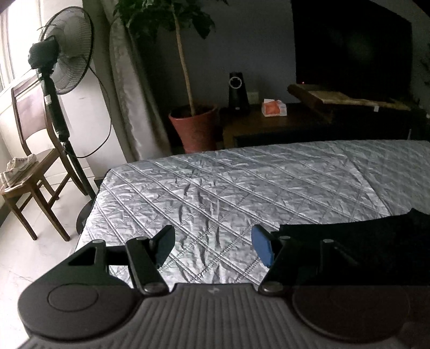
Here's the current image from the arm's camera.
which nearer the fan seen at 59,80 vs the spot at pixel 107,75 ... the fan seen at 59,80
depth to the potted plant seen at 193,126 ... 867 millimeters
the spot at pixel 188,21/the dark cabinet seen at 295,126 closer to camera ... the spot at pixel 188,21
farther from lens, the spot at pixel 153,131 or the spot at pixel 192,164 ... the spot at pixel 153,131
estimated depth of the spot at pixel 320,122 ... 875 millimeters
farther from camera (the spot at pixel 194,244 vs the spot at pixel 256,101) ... the spot at pixel 256,101
